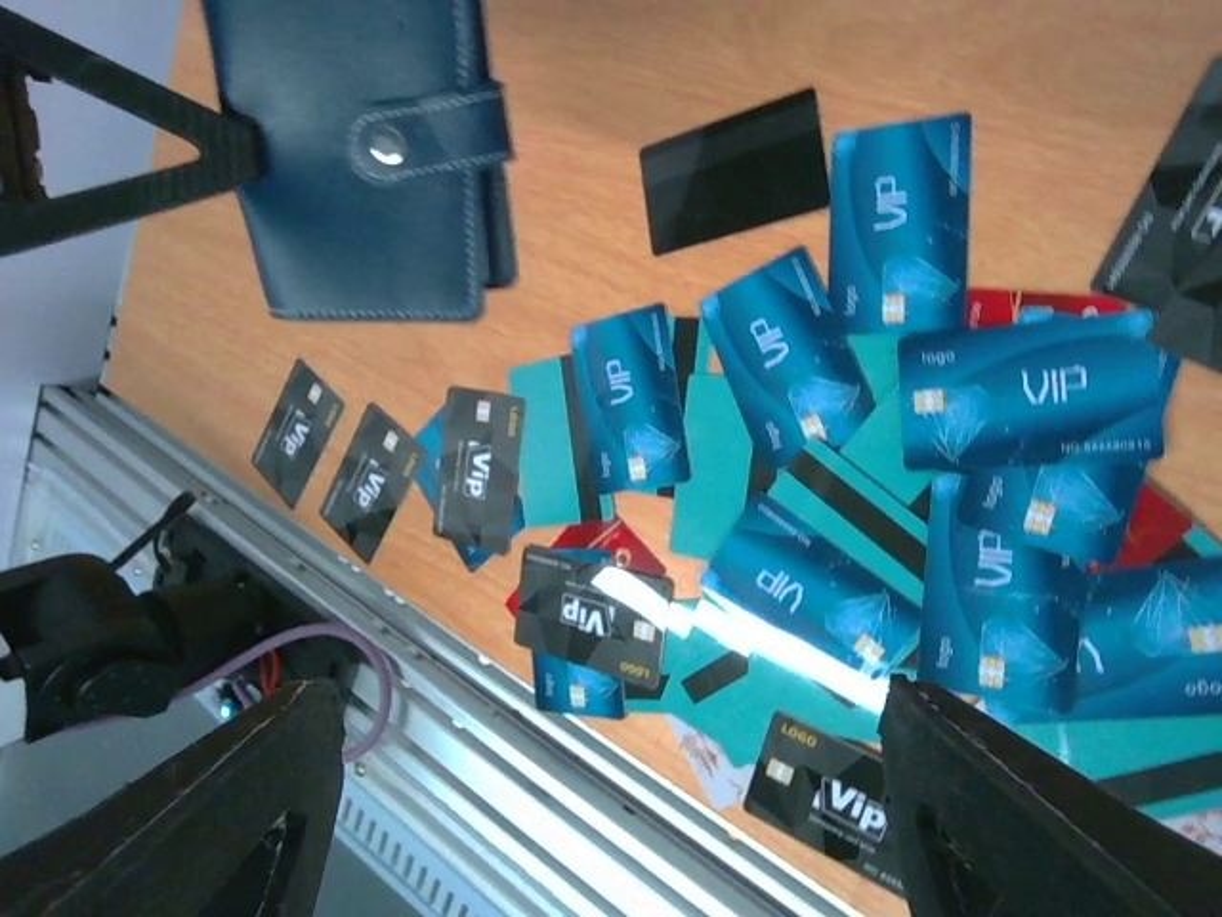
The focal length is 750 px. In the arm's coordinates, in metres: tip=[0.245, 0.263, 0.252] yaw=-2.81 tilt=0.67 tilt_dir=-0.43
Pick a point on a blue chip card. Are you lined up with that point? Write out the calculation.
Blue chip card: at (902, 176)
Where the gripper would land if it went straight down: (902, 533)
Gap right in the picture ≈ -0.001 m
Gap up in the picture ≈ 0.144 m
Picture right, in the arm's axes = (cos(yaw), sin(yaw)) = (cos(-2.81), sin(-2.81)) = (-0.946, -0.326)
Picture up, in the arm's axes = (-sin(yaw), cos(yaw)) = (0.326, -0.946)
Move = gap right * picture right + gap up * picture up = -0.001 * (-0.946, -0.326) + 0.144 * (0.326, -0.946) = (0.048, -0.136) m
New position = tip + move = (0.245, 0.263) + (0.048, -0.136) = (0.293, 0.127) m
Distance to move = sqrt(0.048^2 + (-0.136)^2) = 0.144 m
Lined up (within 0.02 m)? 0.144 >= 0.02, so no
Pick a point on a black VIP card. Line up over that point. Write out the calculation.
Black VIP card: at (308, 411)
Where the gripper would land if it went straight down: (902, 533)
Gap right in the picture ≈ -0.356 m
Gap up in the picture ≈ 0.056 m
Picture right, in the arm's axes = (cos(yaw), sin(yaw)) = (cos(-2.81), sin(-2.81)) = (-0.946, -0.326)
Picture up, in the arm's axes = (-sin(yaw), cos(yaw)) = (0.326, -0.946)
Move = gap right * picture right + gap up * picture up = -0.356 * (-0.946, -0.326) + 0.056 * (0.326, -0.946) = (0.355, 0.063) m
New position = tip + move = (0.245, 0.263) + (0.355, 0.063) = (0.600, 0.326) m
Distance to move = sqrt(0.355^2 + 0.063^2) = 0.361 m
Lined up before moving (within 0.02 m)? 0.361 >= 0.02, so no
